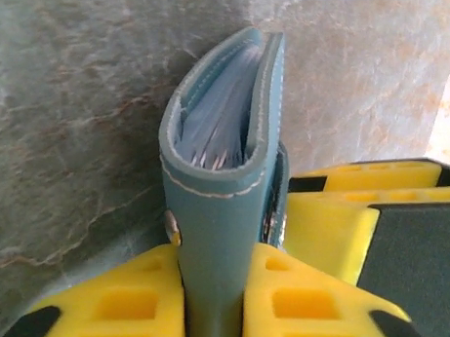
Q: I need to know whether the card holder at x=225, y=162 is less than 1 centimetre from the hand's fingertips. Return a boolean.
A: False
